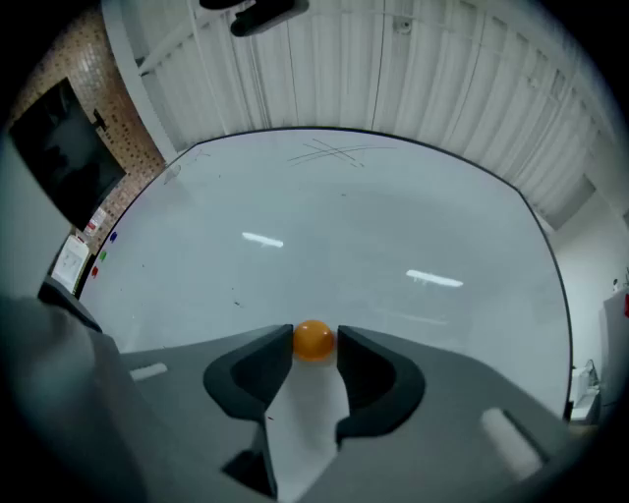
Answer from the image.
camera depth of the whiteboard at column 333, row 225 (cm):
16.1
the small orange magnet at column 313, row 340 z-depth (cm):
10.0
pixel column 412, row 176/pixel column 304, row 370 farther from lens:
pixel column 412, row 176
